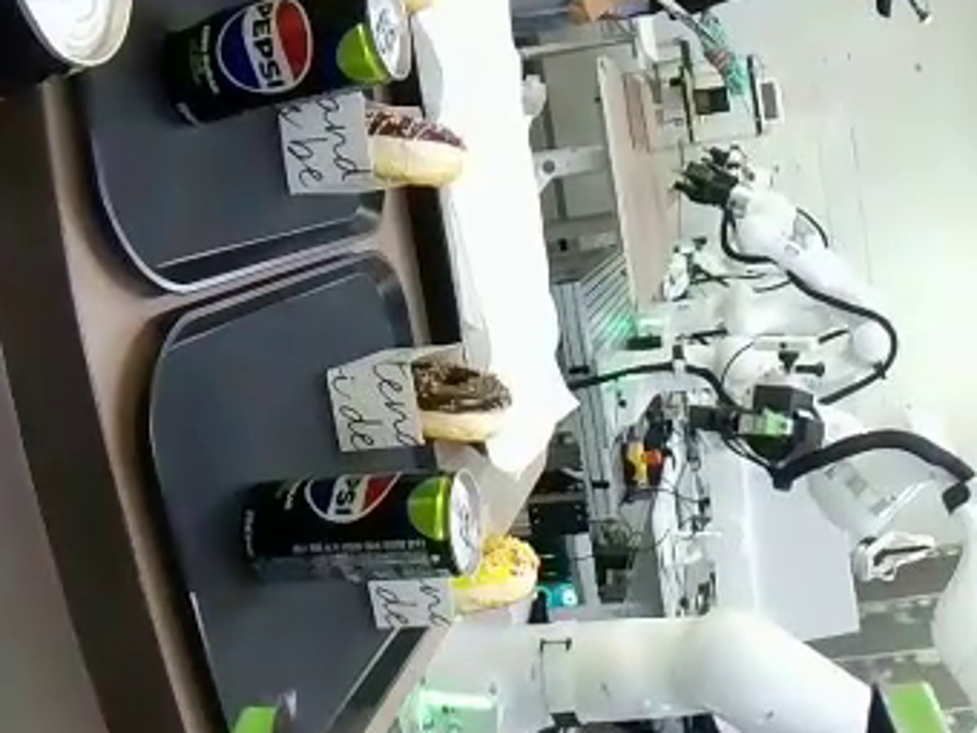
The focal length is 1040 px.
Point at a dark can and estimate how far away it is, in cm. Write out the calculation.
Pixel: (395, 524)
Endpoints: (242, 526), (481, 526)
Apparent size = 481 − 242 = 239 px
Physical size ≈ 11.6 cm
Distance = focal length × physical size ÷ apparent size = 1040 × 11.6 ÷ 239 = 50.5 cm
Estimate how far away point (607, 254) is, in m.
2.67
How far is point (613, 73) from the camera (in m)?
2.52
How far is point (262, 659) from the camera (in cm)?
49.9
